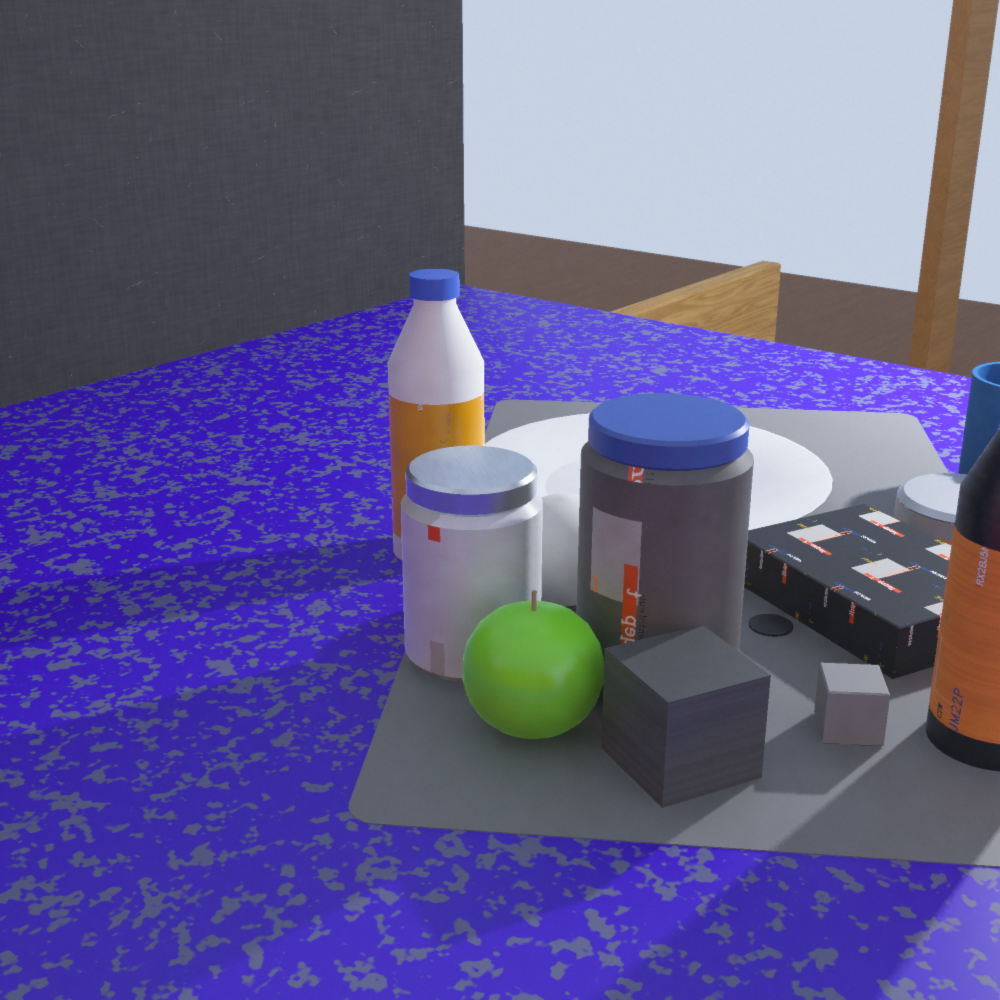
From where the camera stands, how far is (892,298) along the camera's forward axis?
5.24 m

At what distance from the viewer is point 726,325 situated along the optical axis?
8.210 ft

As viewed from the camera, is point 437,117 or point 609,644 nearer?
point 609,644

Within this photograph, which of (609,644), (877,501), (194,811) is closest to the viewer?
(194,811)

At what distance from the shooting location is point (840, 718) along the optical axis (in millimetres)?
638

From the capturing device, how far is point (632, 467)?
2.042 ft

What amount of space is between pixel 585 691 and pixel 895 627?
182 mm

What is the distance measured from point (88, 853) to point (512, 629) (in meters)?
0.21

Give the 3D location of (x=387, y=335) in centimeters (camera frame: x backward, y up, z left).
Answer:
(-136.1, 17.0, 11.6)

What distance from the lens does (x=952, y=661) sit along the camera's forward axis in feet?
2.04

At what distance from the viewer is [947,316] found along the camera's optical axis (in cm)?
308.0

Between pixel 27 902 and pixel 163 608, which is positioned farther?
pixel 163 608

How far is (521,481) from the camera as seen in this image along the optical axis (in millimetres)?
668

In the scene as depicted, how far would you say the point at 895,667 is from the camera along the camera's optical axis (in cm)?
70.0

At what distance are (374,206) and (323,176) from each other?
0.279ft

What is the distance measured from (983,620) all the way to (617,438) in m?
0.19

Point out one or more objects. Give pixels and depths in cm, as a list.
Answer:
- cube (851, 704): 63.5 cm

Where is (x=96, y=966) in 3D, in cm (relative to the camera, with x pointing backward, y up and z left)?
(-50.1, -17.7, 15.3)
